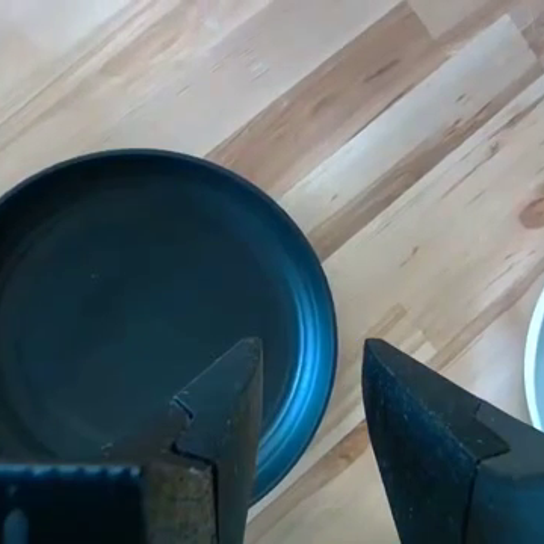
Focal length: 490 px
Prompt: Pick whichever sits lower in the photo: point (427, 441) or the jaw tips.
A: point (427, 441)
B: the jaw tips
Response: A

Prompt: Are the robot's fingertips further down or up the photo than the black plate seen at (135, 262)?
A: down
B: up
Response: A

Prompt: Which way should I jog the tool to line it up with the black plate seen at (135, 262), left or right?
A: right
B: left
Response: B

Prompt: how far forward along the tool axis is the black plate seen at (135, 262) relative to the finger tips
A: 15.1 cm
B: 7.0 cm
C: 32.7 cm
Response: A

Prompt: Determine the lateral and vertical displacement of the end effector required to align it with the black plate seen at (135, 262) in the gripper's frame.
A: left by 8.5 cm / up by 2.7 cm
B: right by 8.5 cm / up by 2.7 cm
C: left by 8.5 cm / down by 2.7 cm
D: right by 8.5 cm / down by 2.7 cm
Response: C

